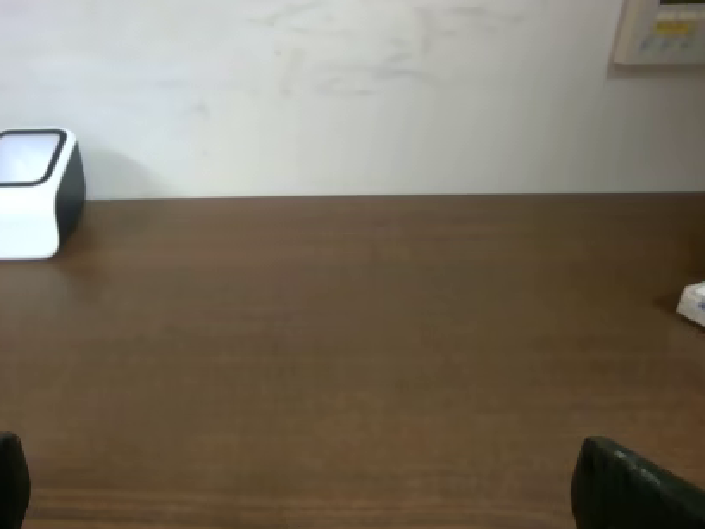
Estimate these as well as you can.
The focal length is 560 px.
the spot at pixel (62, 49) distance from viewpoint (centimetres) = 53
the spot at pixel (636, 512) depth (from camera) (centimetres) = 8
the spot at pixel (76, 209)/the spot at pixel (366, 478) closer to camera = spot at pixel (366, 478)
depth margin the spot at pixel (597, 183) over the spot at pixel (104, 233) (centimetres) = 11
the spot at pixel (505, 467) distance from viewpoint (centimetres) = 31
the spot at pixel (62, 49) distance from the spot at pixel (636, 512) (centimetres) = 60
